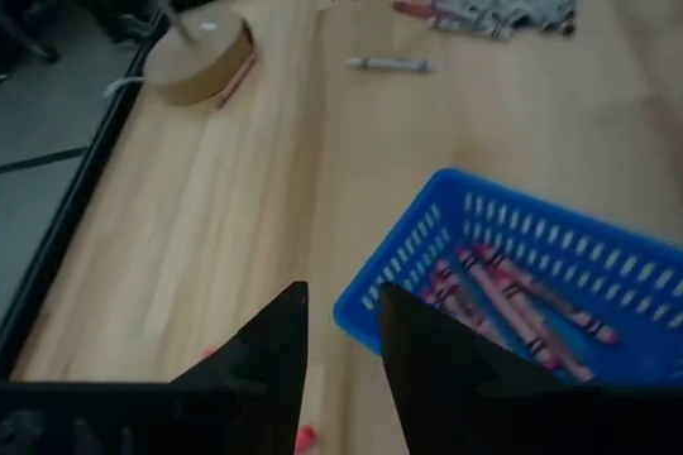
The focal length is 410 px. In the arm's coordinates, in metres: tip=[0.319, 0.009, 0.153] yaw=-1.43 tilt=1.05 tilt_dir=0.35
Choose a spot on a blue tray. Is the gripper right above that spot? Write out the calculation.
Blue tray: at (640, 282)
Going straight down, the gripper lands at: (428, 429)
Error right in the picture ≈ 0.115 m
Error up in the picture ≈ 0.049 m
Picture right, in the arm's axes = (cos(yaw), sin(yaw)) = (cos(-1.43), sin(-1.43)) = (0.140, -0.990)
Picture up, in the arm's axes = (-sin(yaw), cos(yaw)) = (0.990, 0.140)
Move = error right × picture right + error up × picture up = 0.115 × (0.140, -0.990) + 0.049 × (0.990, 0.140) = (0.065, -0.107) m
Target = tip + move = (0.319, 0.009) + (0.065, -0.107) = (0.384, -0.098) m
Distance to move = √(0.065² + (-0.107)²) = 0.125 m
Lined up (within 0.02 m)? 0.125 ≥ 0.02, so no
